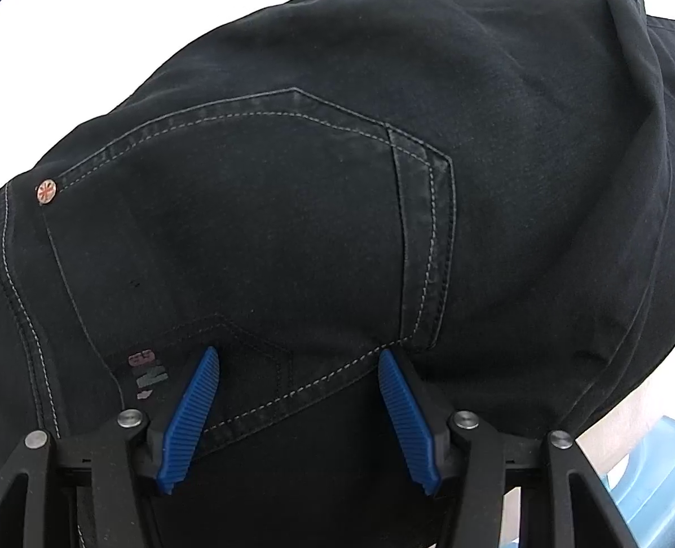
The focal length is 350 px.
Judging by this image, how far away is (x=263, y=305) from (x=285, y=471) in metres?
0.064

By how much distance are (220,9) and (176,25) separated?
0.032 metres

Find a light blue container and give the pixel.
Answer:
(665,486)

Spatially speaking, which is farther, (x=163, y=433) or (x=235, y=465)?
(x=235, y=465)

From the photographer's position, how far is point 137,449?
66 mm

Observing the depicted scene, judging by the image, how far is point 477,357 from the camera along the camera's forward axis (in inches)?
4.90

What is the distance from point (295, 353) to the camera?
12.2 cm

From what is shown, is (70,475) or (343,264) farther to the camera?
(343,264)

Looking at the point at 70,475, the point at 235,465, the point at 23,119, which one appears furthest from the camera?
the point at 23,119

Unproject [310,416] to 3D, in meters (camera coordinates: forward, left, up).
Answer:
(0.118, 0.009, -0.052)

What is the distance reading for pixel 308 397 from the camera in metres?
0.119

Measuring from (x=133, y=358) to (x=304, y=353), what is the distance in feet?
0.217

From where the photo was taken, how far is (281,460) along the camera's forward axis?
114 millimetres

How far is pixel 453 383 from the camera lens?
12.5 cm

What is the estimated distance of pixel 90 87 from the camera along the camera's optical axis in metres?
0.158

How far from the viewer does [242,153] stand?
0.409 ft

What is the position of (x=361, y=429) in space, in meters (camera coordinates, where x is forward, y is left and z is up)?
(0.120, -0.010, -0.058)
